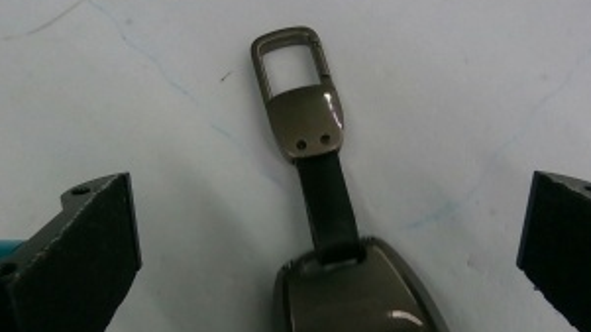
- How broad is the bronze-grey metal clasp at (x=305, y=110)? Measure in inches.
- roughly 0.8 in
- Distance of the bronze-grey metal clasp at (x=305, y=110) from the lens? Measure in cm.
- The bronze-grey metal clasp at (x=305, y=110) sits about 11.7 cm away.
